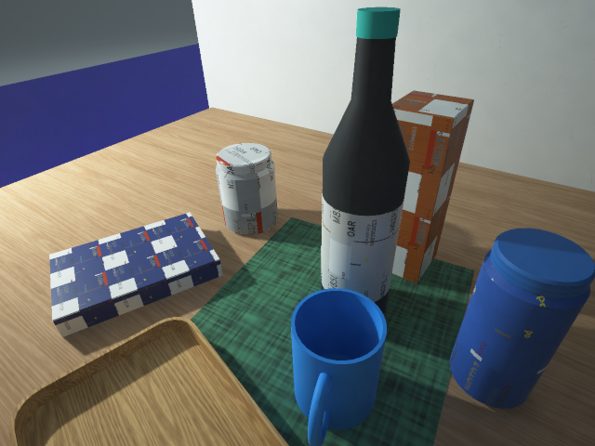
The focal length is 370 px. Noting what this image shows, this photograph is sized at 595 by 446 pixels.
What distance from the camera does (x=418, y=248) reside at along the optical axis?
43.1 centimetres

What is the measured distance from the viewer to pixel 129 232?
517 mm

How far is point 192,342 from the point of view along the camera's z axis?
0.392m

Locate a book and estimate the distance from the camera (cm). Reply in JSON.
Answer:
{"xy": [128, 271], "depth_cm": 45.0}

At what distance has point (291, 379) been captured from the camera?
35.7 centimetres

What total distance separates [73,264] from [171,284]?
132 mm

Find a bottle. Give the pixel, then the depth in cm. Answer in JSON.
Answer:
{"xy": [365, 169], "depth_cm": 29.6}

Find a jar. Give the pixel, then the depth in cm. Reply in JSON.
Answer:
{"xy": [519, 314], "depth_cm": 26.3}

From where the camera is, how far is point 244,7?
84.0 cm

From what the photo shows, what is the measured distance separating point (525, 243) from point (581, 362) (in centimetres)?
18.7

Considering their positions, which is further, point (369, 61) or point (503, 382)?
point (503, 382)

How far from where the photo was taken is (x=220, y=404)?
1.100ft

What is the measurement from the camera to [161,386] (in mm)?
351

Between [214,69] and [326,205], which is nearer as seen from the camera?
[326,205]

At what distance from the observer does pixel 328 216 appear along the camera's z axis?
1.118 feet

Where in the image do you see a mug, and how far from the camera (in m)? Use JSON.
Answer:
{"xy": [336, 338], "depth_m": 0.360}

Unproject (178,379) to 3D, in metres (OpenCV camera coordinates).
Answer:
(-0.115, 0.151, 0.357)

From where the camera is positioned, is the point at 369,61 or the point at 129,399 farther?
the point at 129,399

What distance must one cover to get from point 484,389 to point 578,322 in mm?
173

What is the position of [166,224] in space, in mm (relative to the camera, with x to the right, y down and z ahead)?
(-188, 2, 532)

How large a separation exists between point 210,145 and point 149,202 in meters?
0.247
